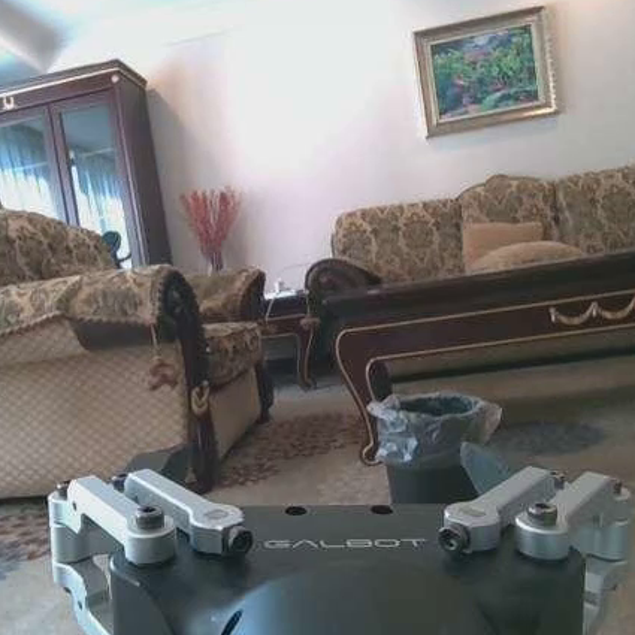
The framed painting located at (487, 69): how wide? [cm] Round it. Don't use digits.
Seventy-nine centimetres
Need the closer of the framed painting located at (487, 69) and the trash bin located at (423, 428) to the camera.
The trash bin
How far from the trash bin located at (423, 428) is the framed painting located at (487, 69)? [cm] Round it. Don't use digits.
Three hundred sixteen centimetres
